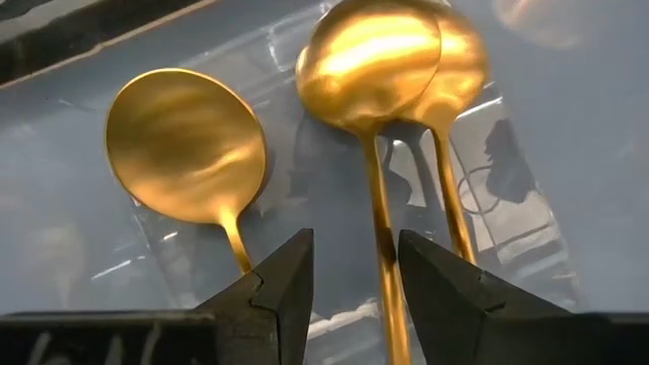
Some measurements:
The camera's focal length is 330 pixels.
Swiping on a touchscreen showing this image from the gold spoon at [186, 142] straight over to the handle at [398, 339], would the swipe go right or left? right
From the camera's view, the space between the gold spoon at [186, 142] and the handle at [398, 339] lies on which side of the handle at [398, 339], left or right? left
